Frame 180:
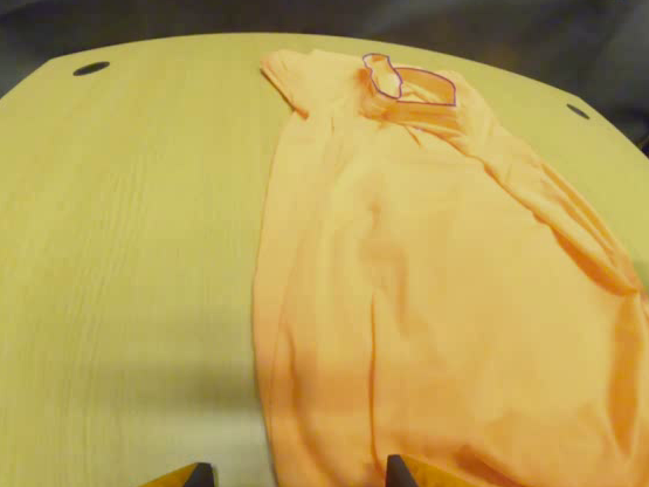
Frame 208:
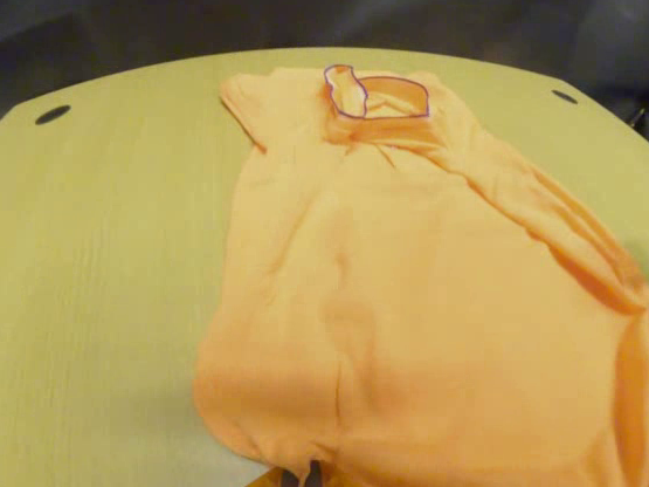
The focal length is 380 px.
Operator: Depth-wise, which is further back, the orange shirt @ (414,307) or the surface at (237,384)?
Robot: Comparing the orange shirt @ (414,307) with the surface at (237,384), the object at greater depth is the orange shirt @ (414,307).
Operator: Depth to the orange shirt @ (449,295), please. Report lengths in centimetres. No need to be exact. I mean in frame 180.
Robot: The distance from the camera to the orange shirt @ (449,295) comes out to 21 centimeters.
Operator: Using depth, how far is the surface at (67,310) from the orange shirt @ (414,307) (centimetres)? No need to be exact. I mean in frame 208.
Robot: distance from the surface at (67,310) to the orange shirt @ (414,307) is roughly 22 centimeters
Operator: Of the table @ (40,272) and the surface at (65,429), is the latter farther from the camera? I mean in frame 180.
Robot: No
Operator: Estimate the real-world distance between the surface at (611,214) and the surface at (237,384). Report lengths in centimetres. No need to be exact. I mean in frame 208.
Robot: Measured point to point, the surface at (611,214) and the surface at (237,384) are 40 centimeters apart.
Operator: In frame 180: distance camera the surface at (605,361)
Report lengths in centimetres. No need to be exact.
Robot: From the lens, the surface at (605,361) is about 20 centimeters away.
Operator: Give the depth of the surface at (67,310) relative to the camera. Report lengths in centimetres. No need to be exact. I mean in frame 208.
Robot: The surface at (67,310) sits 20 centimeters from the camera.
